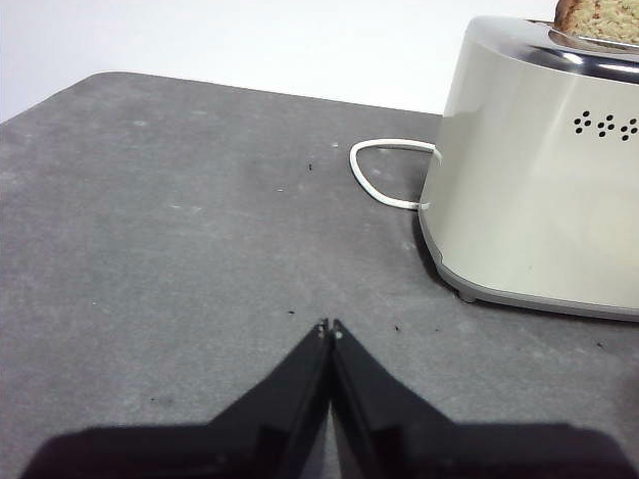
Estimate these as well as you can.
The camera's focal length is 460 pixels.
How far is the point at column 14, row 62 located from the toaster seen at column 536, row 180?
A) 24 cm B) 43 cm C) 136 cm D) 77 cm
D
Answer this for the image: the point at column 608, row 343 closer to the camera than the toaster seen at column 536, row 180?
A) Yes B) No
B
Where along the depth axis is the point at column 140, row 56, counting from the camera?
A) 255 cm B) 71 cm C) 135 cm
B
